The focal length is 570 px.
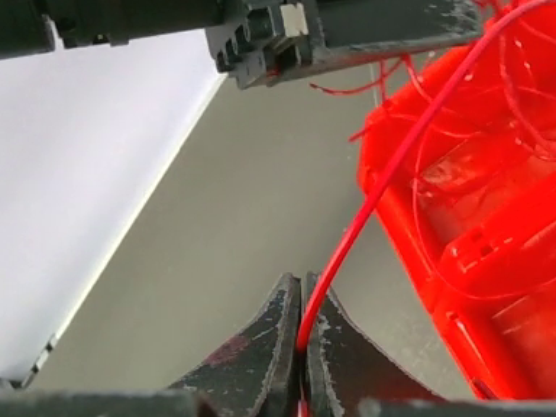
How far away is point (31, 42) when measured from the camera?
17.8 cm

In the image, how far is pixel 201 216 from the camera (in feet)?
1.825

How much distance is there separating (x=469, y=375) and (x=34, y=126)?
0.492 meters

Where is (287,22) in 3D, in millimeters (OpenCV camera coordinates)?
(3, -55, 167)

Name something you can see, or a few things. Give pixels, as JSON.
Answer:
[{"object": "red cable", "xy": [385, 177]}]

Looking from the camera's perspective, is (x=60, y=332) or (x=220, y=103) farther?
(x=60, y=332)

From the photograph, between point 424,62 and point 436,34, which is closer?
point 436,34

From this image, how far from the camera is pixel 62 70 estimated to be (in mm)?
592

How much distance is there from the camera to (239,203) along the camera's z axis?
0.530 metres

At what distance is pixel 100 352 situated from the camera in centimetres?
57.6

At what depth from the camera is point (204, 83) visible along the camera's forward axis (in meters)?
0.636

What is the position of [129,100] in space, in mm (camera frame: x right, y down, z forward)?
(-165, -121, 647)

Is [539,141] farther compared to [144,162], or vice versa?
[144,162]

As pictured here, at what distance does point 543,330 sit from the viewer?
1.080ft

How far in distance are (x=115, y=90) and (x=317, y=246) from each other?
12.47 inches

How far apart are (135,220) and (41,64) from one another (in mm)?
182

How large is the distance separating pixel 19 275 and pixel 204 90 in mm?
297

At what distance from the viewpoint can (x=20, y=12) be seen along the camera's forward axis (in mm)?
168
